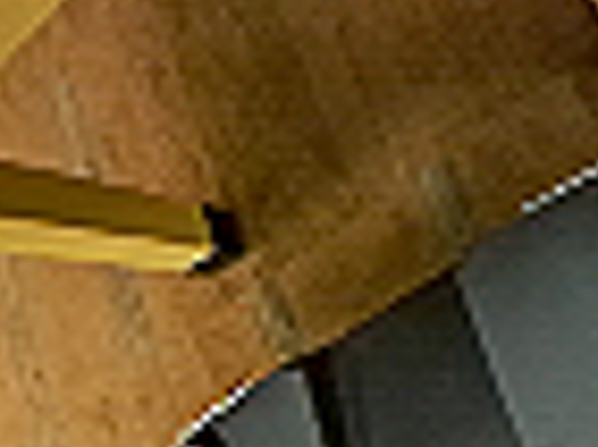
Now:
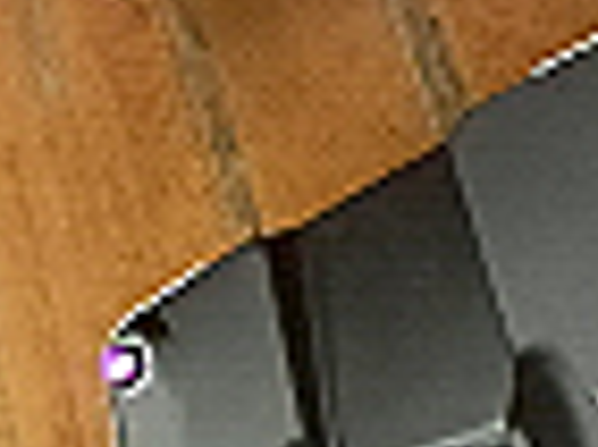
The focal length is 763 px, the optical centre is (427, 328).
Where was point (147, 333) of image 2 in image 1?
out of view
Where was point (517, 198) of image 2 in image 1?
[518, 323]
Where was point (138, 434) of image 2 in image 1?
out of view
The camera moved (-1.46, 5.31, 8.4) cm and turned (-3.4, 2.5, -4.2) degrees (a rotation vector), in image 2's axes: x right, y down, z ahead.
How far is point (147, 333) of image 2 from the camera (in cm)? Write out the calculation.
Match in image 1: out of view, so can't triangulate
Estimated depth ≈ 69.3 cm
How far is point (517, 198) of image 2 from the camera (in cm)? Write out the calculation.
Match in image 1: (518, 323)
Lens distortion: small
Without the rotation = (518, 323) rotated by (3.4, -2.5, 4.2) degrees = (486, 283)
Parallax in y = 283 - 198 = 85 px
Pixels from centre = 283 - 328 = -45 px
Depth = (focal length · move down - pixels from centre · move ahead) / parallax = (763 · 5.31 - (-45) · 8.4) / 85 = (4051.53 - (-378)) / 85 = 4429.53 / 85 = 52.1 cm
